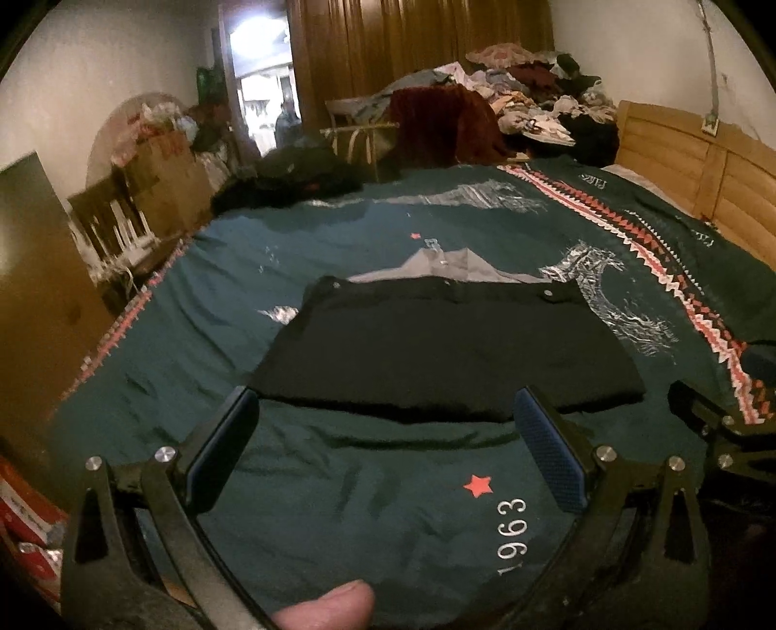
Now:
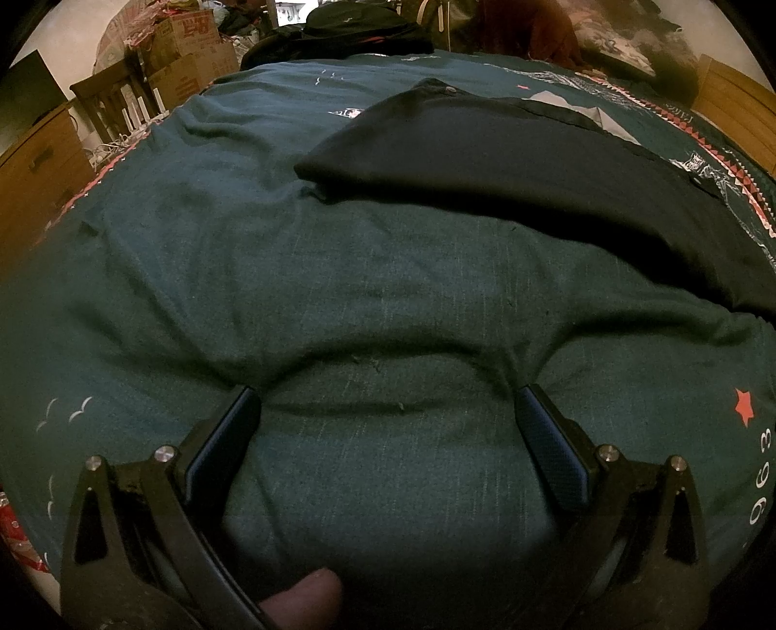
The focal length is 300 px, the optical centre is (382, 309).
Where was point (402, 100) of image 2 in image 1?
[299, 314]
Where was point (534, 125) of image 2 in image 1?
[373, 321]
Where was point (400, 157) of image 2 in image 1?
[284, 378]
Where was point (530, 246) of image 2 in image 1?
[328, 419]
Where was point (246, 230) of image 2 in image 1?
hidden
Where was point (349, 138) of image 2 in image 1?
[265, 365]
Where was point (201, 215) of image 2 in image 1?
[208, 401]
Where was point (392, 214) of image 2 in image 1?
[279, 408]
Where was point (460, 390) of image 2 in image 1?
[294, 470]
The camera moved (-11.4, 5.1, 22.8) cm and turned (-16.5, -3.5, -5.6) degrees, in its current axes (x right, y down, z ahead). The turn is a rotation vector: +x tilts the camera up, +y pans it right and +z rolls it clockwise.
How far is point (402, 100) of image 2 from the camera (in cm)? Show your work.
Same point in image 1: (299, 314)
Lens distortion: too large to triangulate
Depth by eye ≈ 21.6 cm
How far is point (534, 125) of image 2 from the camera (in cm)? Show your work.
Same point in image 1: (373, 321)
Lens distortion: too large to triangulate
Depth by eye ≈ 19.8 cm
